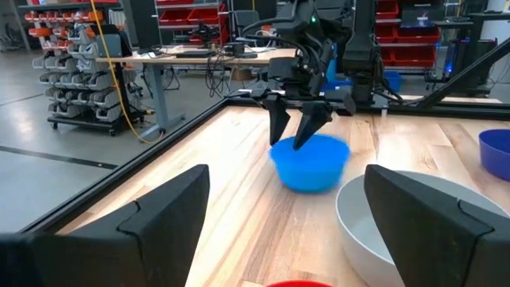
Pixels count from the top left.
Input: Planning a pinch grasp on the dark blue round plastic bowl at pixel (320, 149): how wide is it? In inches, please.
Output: 4.0
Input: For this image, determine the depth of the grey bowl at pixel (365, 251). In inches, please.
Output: 9.4
